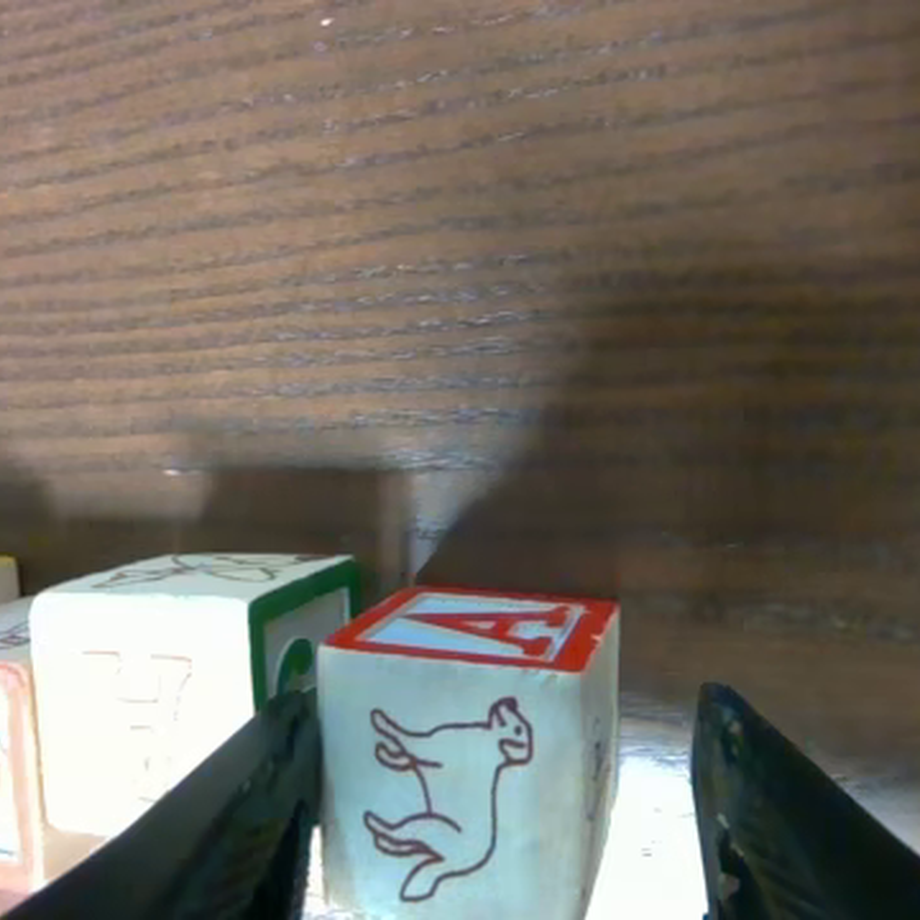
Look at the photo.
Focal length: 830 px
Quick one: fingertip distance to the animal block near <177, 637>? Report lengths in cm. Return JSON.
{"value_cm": 3.8}
